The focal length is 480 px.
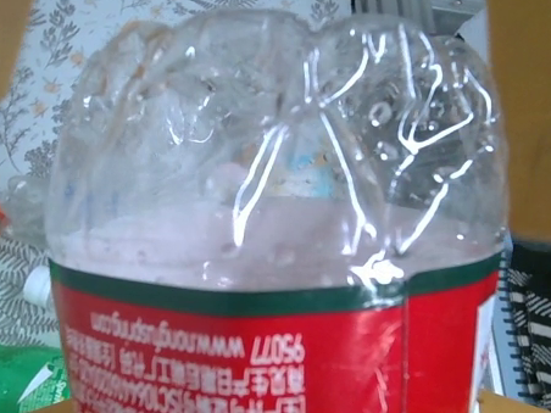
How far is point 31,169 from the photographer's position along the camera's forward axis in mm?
446

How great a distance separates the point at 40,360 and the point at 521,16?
1.117ft

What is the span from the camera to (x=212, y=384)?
0.041m

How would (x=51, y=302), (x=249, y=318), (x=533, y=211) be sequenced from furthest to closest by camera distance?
(x=51, y=302)
(x=533, y=211)
(x=249, y=318)

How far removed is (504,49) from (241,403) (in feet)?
0.277

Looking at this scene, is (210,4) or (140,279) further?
(210,4)

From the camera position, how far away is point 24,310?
1.264 feet

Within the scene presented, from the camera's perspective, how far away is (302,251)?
46mm

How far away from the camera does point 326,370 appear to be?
42 millimetres

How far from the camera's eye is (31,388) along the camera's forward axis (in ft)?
1.000

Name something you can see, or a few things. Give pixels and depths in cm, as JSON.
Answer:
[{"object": "red-labelled bottle", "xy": [274, 235], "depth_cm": 4.7}]

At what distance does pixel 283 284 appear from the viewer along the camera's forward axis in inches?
1.74

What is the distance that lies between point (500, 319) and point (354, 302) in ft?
1.542

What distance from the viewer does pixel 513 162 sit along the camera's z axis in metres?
0.084

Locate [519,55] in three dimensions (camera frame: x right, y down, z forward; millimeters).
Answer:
(45, -28, 89)

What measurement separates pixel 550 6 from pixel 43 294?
362 mm

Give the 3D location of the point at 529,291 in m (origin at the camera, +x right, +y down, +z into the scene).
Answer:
(0.244, 0.082, 0.458)

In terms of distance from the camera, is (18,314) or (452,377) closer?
(452,377)
